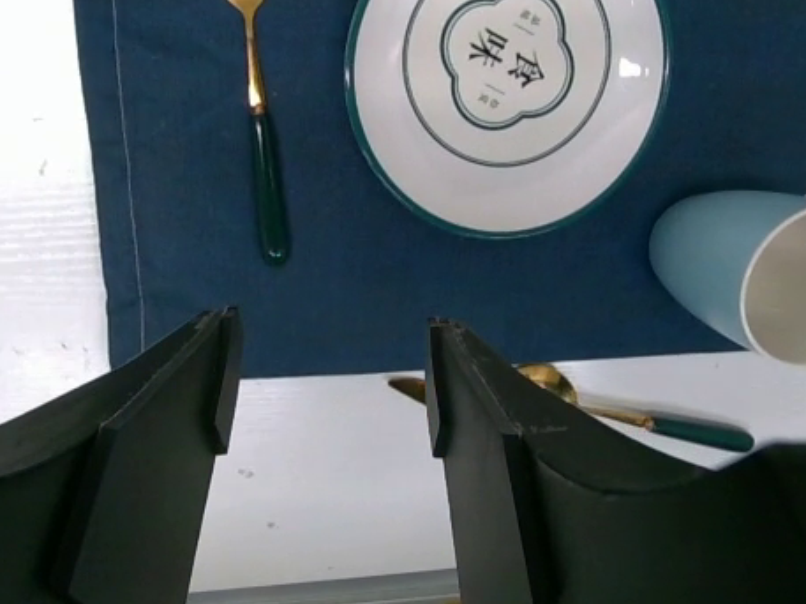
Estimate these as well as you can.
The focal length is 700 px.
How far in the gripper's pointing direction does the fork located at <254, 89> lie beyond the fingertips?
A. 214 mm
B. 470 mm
A. 214 mm

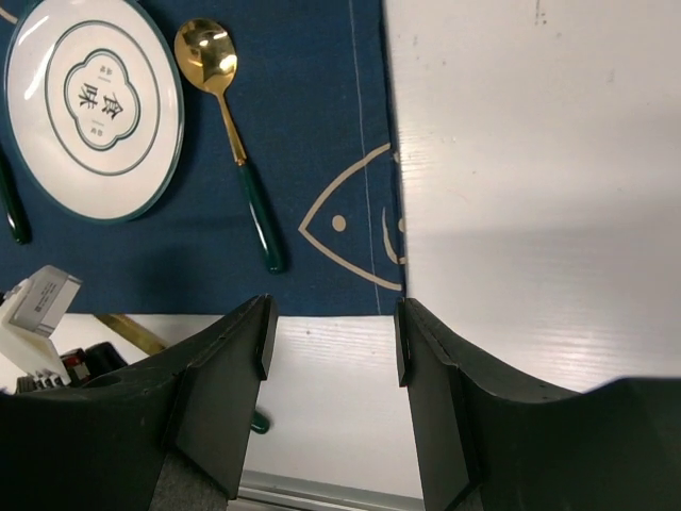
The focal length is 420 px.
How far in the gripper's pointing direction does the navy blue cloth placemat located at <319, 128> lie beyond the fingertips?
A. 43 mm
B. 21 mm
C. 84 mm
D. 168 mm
D. 168 mm

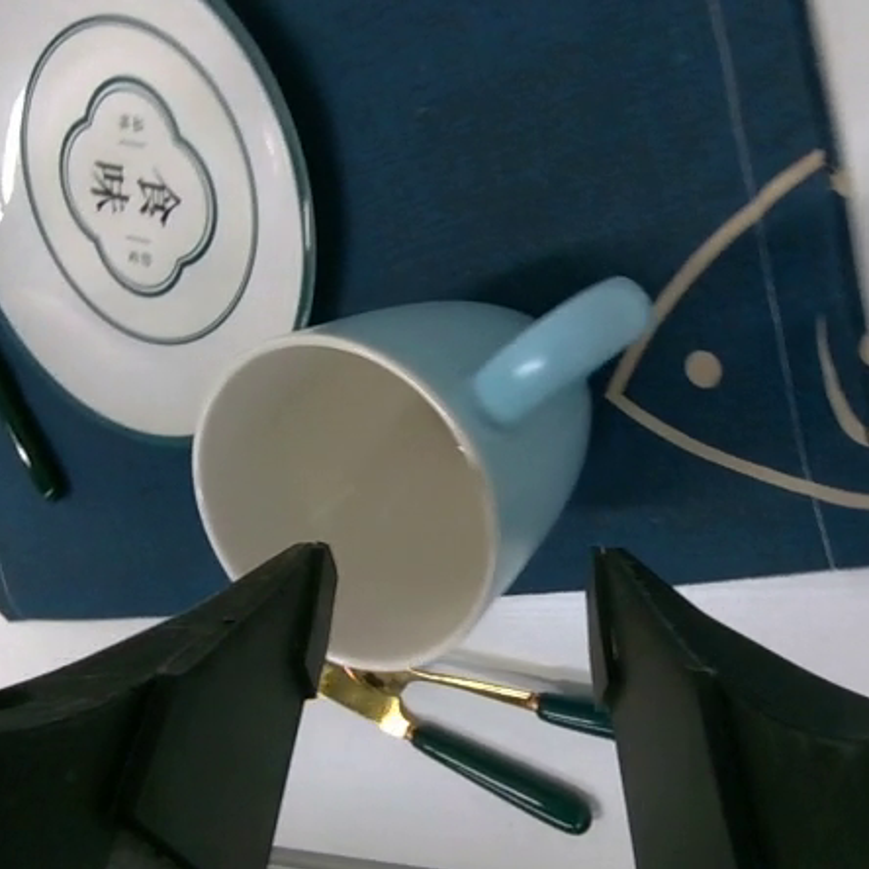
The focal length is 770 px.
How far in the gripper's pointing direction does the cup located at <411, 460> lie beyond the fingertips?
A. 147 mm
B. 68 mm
B. 68 mm

